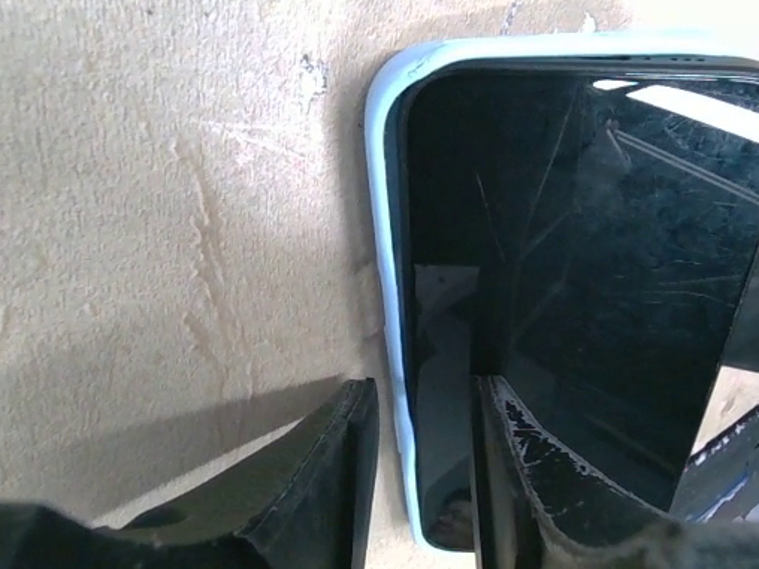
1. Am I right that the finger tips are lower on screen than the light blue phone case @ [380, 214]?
yes
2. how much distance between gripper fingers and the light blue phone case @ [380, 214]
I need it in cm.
4.4cm
